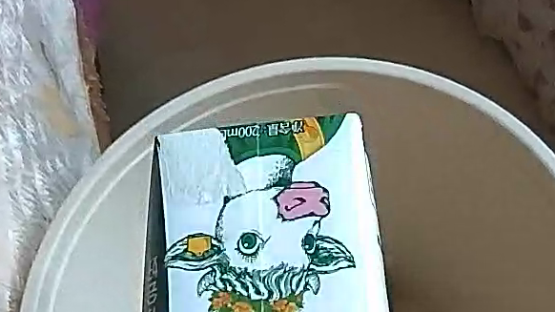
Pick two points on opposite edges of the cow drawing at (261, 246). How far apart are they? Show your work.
Actual size ~ 3.1 cm
Endpoints: (208, 297), (324, 187)
Apparent size = sqrt((324 - 208)**2 + (297 - 187)**2) = 160 px
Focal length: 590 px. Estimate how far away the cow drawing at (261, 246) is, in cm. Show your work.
Depth = focal length * actual size / apparent size = 590 * 3.1 / 160 = 11.4 cm
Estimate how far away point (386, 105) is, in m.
0.291
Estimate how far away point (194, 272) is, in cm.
11.1
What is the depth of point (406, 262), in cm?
38.9
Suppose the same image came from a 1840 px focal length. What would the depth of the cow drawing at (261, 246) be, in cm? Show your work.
Depth = focal length * actual size / apparent size = 1840 * 3.1 / 160 = 35.6 cm
